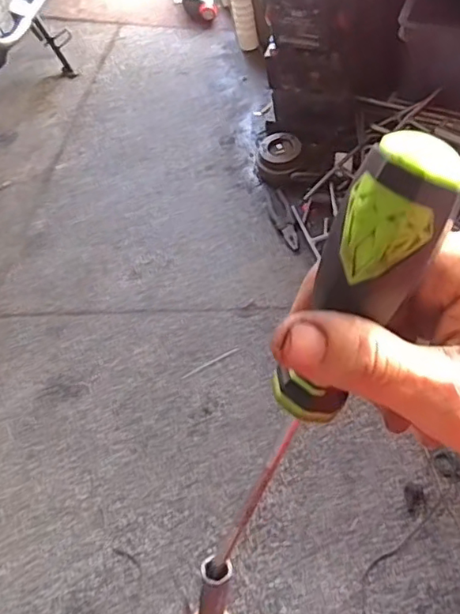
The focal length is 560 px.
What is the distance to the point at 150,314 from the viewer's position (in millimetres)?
1027

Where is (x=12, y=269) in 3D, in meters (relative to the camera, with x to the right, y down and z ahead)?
(-0.398, -0.082, 1.131)

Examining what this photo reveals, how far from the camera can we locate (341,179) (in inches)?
42.45

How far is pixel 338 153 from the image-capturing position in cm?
110.7

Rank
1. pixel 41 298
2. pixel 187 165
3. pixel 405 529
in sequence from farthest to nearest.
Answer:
1. pixel 187 165
2. pixel 41 298
3. pixel 405 529

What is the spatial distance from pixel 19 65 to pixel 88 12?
301mm

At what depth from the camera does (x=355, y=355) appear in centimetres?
16.8

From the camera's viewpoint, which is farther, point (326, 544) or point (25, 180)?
point (25, 180)

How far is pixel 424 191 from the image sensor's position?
14.9cm

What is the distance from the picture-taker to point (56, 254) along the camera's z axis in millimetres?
1131

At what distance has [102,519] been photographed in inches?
34.67

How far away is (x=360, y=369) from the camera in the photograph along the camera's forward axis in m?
0.17

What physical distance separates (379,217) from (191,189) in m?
1.05

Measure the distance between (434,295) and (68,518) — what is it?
81.4 cm

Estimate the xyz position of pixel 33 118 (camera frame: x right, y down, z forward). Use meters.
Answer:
(-0.467, -0.467, 1.394)

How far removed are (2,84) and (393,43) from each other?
1.02 meters

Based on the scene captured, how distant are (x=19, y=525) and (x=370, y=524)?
19.38 inches

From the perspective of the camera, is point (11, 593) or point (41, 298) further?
point (41, 298)

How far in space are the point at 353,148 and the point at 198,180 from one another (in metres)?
0.34

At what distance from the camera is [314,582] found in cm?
78.3

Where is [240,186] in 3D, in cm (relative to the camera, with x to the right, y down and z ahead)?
(2.6, -25.8, 115.5)

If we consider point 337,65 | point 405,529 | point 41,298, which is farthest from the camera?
point 41,298

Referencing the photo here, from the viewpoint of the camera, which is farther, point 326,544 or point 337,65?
point 337,65
